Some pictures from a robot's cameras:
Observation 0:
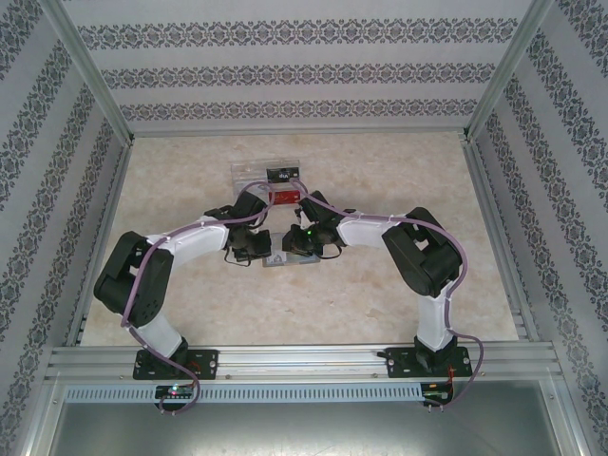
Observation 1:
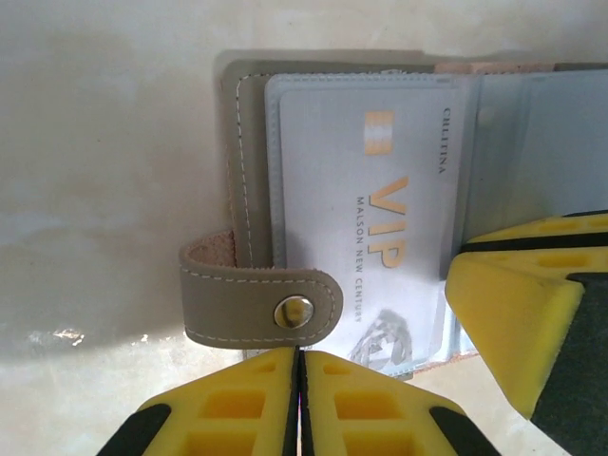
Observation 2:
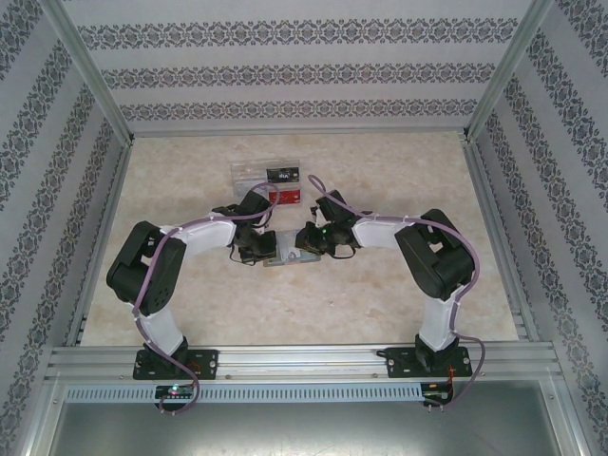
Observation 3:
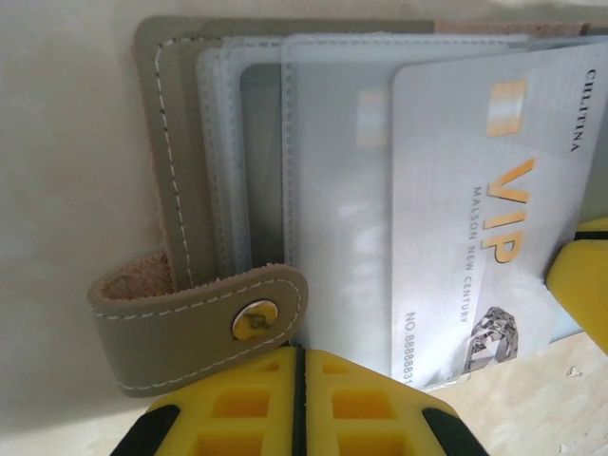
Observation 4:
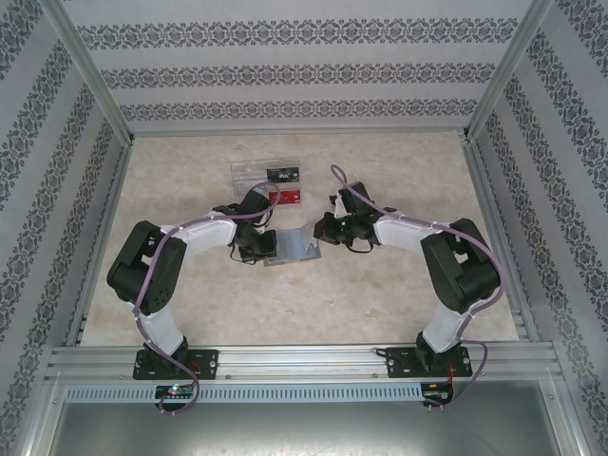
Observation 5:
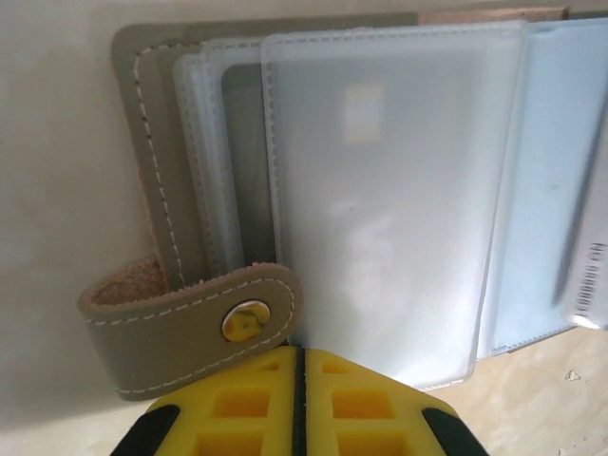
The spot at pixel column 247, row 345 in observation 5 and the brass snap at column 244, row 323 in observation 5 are 0.6 cm apart.
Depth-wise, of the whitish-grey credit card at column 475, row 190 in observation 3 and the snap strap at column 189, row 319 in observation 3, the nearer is the snap strap.
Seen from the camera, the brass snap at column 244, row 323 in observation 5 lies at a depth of 7.3 cm.
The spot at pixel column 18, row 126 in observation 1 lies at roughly 8.0 cm from the camera.
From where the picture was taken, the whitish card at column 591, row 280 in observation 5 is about 11.4 cm away.
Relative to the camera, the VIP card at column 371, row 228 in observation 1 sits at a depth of 10.5 cm.
